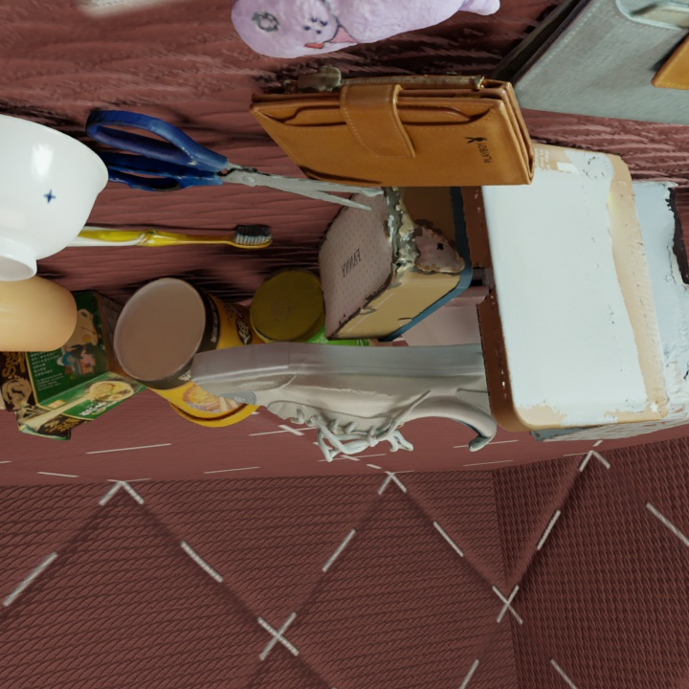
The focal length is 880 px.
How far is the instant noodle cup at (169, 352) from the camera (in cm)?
78.1
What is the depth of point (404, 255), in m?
0.59
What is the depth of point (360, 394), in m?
0.64
